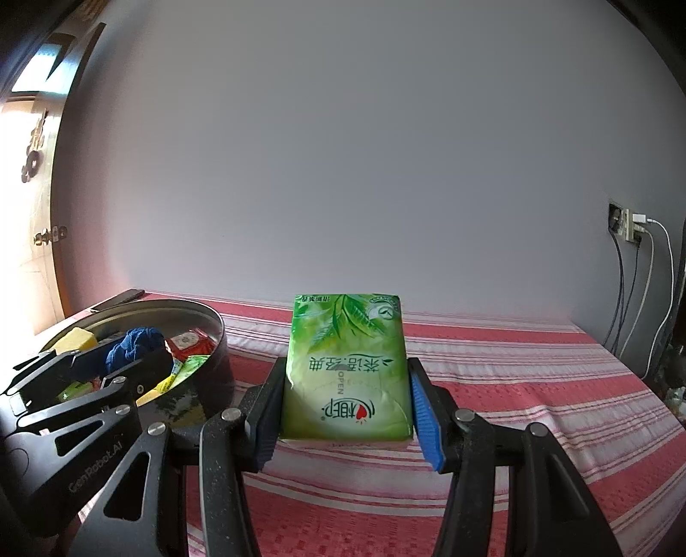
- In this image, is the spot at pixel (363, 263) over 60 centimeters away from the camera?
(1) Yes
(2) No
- 2
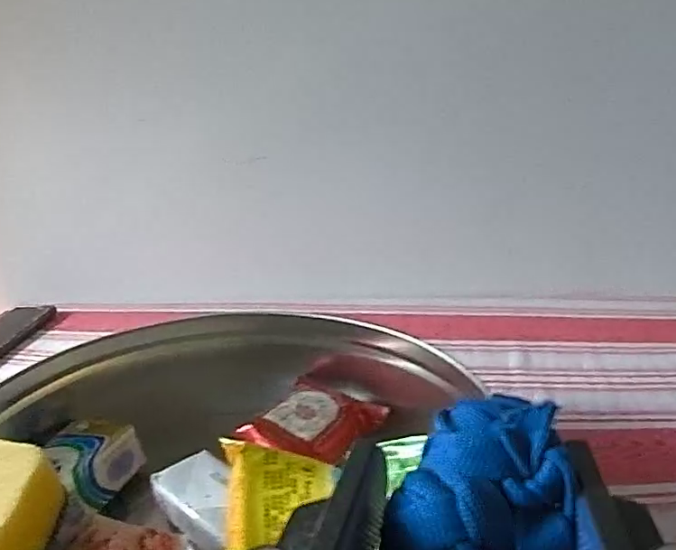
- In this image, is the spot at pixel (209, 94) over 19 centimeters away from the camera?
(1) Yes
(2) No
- 1
